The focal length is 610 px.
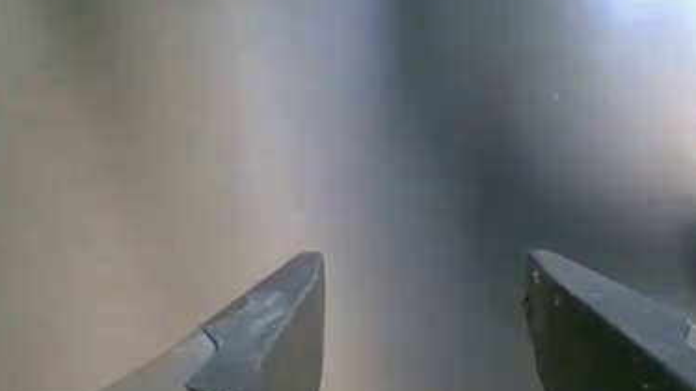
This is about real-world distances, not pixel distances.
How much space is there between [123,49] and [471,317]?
208 millimetres

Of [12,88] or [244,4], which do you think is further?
[244,4]

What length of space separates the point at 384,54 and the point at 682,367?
0.836 feet

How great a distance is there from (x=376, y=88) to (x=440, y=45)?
47 mm

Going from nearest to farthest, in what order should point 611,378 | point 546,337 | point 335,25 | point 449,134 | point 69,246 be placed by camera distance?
point 611,378
point 546,337
point 69,246
point 449,134
point 335,25

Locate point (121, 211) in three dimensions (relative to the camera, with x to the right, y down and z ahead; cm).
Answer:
(-8.9, 0.6, 24.4)

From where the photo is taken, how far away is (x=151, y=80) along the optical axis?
0.286 meters

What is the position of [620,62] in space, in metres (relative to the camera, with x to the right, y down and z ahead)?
(0.142, -0.069, 0.305)

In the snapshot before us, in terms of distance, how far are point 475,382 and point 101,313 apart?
0.438 feet

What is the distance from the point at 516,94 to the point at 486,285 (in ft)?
0.350

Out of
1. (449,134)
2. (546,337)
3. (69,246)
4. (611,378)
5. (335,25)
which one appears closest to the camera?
(611,378)

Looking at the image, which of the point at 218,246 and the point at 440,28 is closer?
the point at 218,246

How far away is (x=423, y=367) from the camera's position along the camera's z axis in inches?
8.32

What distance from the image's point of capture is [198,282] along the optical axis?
0.746ft

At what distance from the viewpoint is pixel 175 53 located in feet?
0.976

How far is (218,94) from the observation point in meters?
0.283

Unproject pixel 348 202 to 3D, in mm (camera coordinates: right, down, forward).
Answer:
(1, 2, 250)

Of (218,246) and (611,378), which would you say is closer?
(611,378)

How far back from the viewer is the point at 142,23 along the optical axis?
1.015ft

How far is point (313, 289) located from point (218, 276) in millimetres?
146

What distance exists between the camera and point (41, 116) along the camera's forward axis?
0.272 metres

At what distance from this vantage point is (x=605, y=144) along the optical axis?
27.2cm

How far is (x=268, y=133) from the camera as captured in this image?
0.886ft
